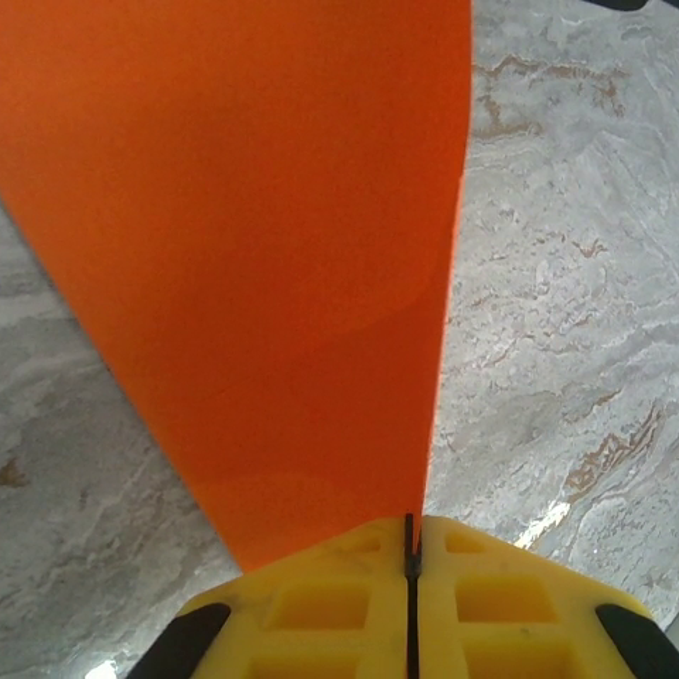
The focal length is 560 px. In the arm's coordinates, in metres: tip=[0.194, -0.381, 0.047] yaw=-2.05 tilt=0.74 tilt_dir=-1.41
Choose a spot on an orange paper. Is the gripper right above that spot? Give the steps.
Orange paper: pixel (225, 173)
Going straight down, the gripper lands at: (321, 499)
Error right in the picture ≈ -0.022 m
Error up in the picture ≈ 0.065 m
Picture right, in the arm's axes = (cos(yaw), sin(yaw)) = (cos(-2.05), sin(-2.05)) = (-0.461, -0.887)
Picture up, in the arm's axes = (-sin(yaw), cos(yaw)) = (0.887, -0.461)
Move = error right × picture right + error up × picture up = -0.022 × (-0.461, -0.887) + 0.065 × (0.887, -0.461) = (0.068, -0.010) m
New position = tip + move = (0.194, -0.381) + (0.068, -0.010) = (0.262, -0.391) m
Length of the move = √(0.068² + (-0.010)²) = 0.069 m
Lined up (within 0.02 m)? 0.069 ≥ 0.02, so no
